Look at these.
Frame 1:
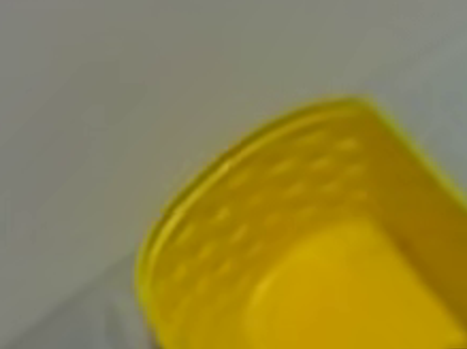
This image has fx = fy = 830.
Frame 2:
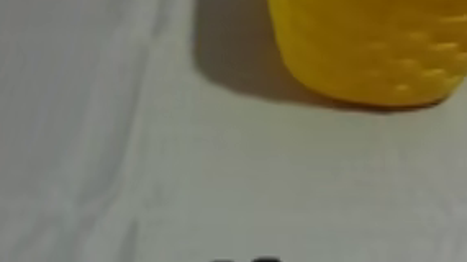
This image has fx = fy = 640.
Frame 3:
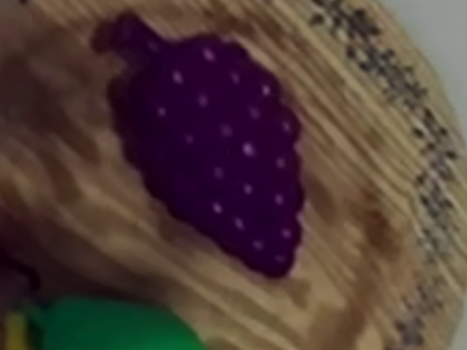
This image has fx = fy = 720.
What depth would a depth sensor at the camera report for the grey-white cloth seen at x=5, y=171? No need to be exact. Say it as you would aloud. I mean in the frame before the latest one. fifteen inches
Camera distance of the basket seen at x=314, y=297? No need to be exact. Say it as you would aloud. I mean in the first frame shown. twenty-three inches
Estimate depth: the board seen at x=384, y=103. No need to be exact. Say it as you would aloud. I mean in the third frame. fourteen inches
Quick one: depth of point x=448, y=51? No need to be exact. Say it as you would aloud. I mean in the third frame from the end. twenty-six inches
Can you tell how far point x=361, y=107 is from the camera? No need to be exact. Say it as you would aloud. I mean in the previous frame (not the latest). eighteen inches
